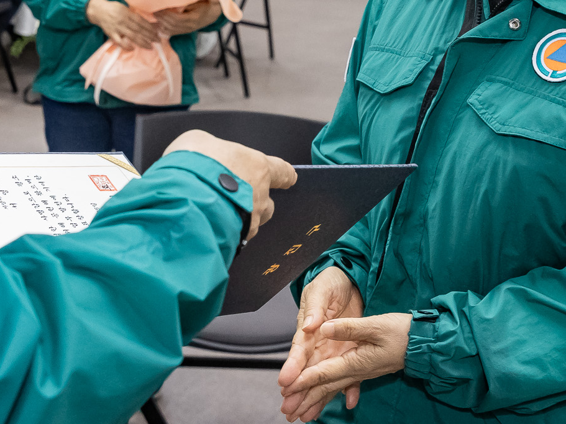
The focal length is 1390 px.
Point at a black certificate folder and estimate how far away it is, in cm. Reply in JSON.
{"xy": [305, 228], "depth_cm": 136.6}
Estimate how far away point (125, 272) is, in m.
1.094
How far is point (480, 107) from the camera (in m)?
1.500
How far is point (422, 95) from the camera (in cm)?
156.8
